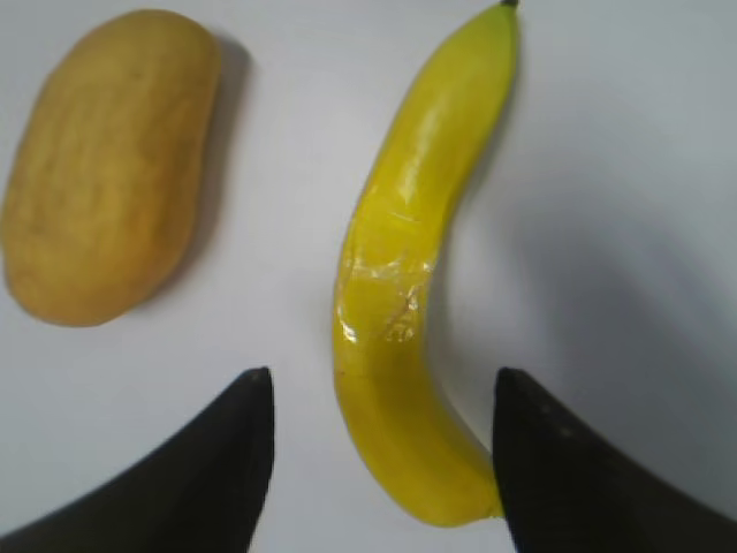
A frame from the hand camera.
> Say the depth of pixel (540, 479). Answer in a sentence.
Pixel (540, 479) is at a depth of 9.2 centimeters.
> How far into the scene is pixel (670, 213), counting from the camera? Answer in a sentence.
Pixel (670, 213) sits 20.3 centimeters from the camera.
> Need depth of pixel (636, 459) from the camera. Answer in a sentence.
Pixel (636, 459) has a depth from the camera of 21.3 centimeters.
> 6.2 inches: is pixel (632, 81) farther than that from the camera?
yes
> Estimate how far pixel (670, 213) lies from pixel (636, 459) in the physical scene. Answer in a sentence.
The real-world distance between pixel (636, 459) and pixel (670, 213) is approximately 9.2 centimeters.
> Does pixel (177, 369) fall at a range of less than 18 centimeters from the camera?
no
